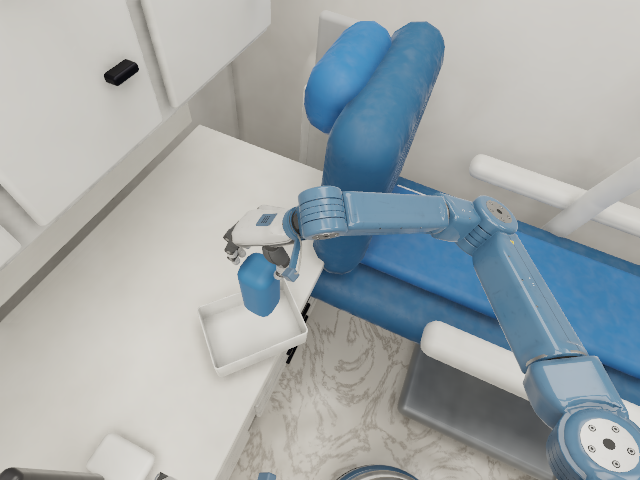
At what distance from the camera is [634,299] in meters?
1.440

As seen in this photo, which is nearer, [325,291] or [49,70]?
[49,70]

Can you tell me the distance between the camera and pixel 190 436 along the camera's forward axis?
3.232 ft

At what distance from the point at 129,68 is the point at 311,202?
15.52 inches

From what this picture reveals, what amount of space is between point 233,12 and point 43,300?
3.360 ft

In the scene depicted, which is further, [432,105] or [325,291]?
[432,105]

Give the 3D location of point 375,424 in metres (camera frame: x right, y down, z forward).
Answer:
(0.282, 0.936, 1.867)

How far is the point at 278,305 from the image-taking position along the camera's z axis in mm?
1211

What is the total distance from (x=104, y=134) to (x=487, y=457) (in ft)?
6.938

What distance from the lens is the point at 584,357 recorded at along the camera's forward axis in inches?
23.40

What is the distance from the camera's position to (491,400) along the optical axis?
1898 millimetres

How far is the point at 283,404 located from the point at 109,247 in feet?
3.773

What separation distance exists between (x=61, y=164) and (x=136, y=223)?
0.773 meters

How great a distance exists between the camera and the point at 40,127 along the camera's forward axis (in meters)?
0.554

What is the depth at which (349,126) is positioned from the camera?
893 millimetres

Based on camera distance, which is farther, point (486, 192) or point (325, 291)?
point (486, 192)

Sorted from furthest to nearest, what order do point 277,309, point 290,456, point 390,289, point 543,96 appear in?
point 290,456, point 543,96, point 390,289, point 277,309

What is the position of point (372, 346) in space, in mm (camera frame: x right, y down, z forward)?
(298, 605, 2091)

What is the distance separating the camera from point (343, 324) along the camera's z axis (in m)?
2.148

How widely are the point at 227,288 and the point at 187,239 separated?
9.91 inches

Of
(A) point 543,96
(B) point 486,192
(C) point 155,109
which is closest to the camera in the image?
(C) point 155,109

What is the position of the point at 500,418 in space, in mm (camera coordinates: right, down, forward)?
(909, 899, 1853)

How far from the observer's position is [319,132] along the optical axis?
5.852 feet
